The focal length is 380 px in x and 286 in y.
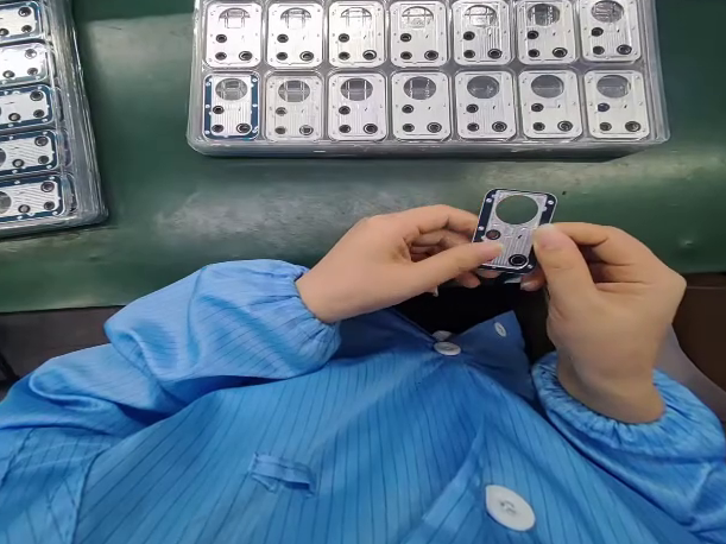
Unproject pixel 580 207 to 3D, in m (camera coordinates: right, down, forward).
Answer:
(0.157, -0.064, 0.290)

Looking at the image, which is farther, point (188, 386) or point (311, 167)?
point (311, 167)

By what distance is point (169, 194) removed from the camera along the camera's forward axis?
0.259 meters

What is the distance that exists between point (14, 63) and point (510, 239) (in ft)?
1.227

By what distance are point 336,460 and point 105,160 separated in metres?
0.289

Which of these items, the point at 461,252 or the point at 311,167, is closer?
the point at 461,252

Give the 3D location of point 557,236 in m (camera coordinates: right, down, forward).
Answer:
(0.107, -0.028, 0.224)

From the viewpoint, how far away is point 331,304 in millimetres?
221

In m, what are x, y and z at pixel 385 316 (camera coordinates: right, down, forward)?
(0.019, 0.050, 0.358)

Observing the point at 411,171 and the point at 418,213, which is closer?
the point at 418,213

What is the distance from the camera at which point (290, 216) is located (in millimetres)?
270

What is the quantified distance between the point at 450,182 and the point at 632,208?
132 mm

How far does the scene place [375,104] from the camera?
246 mm

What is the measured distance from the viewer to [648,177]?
11.54 inches

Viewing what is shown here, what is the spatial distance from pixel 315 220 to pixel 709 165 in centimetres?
29.6

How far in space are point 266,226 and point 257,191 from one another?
0.035 meters

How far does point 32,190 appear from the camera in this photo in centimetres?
22.7

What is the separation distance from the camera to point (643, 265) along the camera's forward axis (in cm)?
21.8

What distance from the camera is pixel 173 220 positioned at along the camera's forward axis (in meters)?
0.261

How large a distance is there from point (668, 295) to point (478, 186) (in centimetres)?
13.5

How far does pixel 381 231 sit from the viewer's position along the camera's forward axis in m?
0.215
